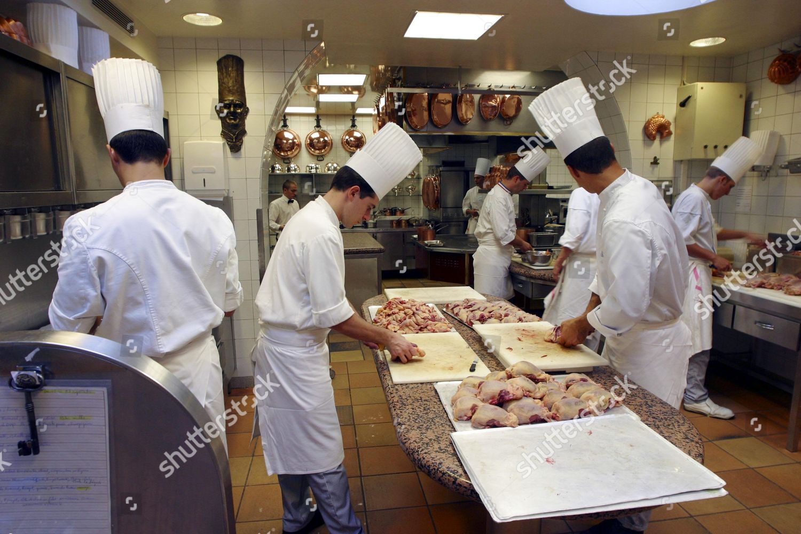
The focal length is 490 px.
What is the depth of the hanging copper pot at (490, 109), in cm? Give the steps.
Edge pixels: (489, 94), (489, 121)
Real span: about 33.4 cm
Apparent span = 121 - 94 = 27 px
Depth = focal length * real span / apparent span = 490 * 33.4 / 27 = 606.1 cm
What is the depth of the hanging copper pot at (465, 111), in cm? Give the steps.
Edge pixels: (465, 93), (465, 124)
Real span: about 37.0 cm
Apparent span = 124 - 93 = 31 px
Depth = focal length * real span / apparent span = 490 * 37.0 / 31 = 584.8 cm
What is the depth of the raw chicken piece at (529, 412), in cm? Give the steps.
Edge pixels: (503, 406), (551, 420)
Real span: about 15.6 cm
Apparent span = sqrt((551 - 503)^2 + (420 - 406)^2) = 50 px
Depth = focal length * real span / apparent span = 490 * 15.6 / 50 = 152.9 cm
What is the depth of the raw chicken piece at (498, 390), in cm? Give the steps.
Edge pixels: (478, 392), (524, 394)
Real span: about 14.9 cm
Apparent span = sqrt((524 - 478)^2 + (394 - 392)^2) = 46 px
Depth = focal length * real span / apparent span = 490 * 14.9 / 46 = 158.7 cm
